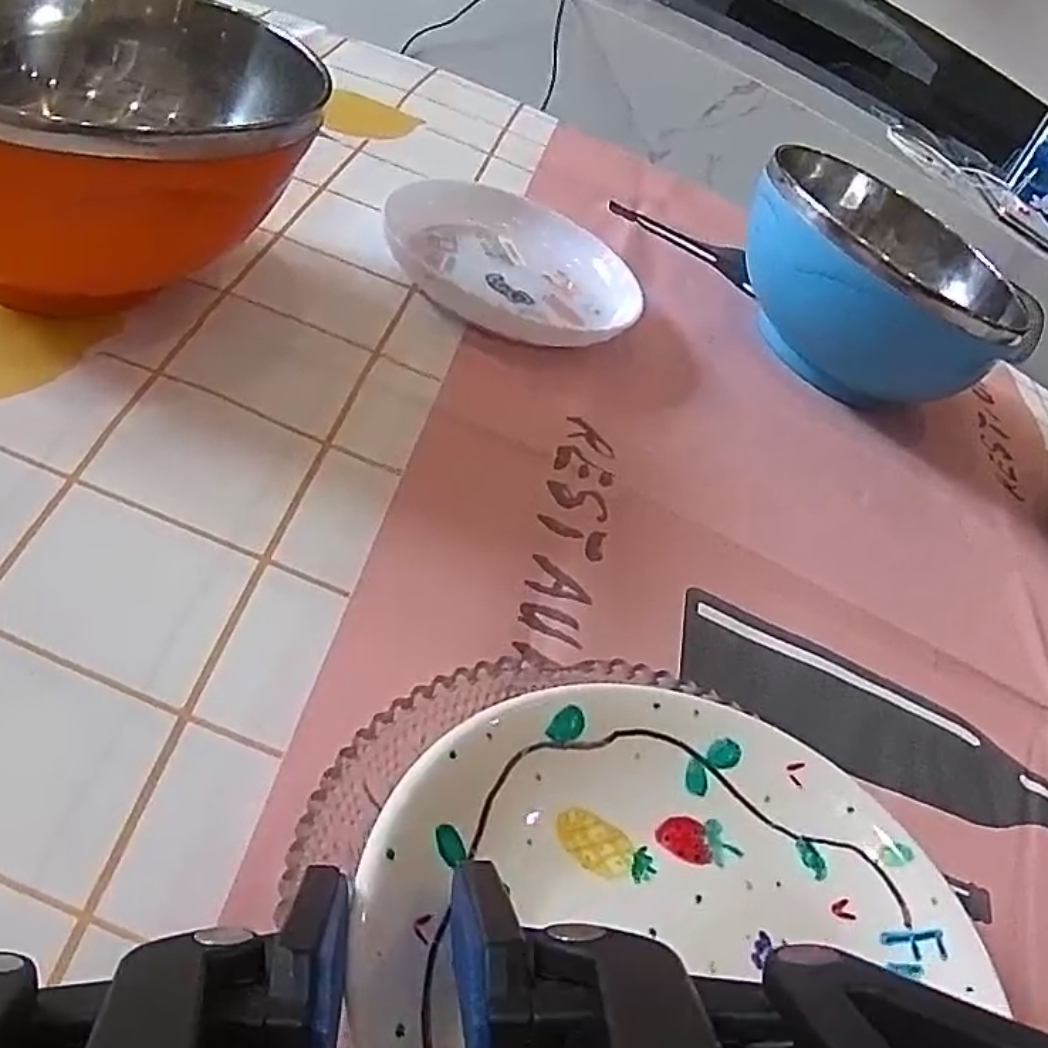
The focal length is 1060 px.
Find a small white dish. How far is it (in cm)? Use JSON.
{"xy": [514, 257], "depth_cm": 36.4}
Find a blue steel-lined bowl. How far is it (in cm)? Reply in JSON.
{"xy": [883, 286], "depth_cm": 33.0}
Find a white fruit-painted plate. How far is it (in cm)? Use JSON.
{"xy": [670, 825], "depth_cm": 19.9}
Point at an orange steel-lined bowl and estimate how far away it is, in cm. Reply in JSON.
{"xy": [88, 129], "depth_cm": 20.2}
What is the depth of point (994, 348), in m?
0.344
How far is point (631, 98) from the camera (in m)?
1.302
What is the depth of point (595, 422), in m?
0.312
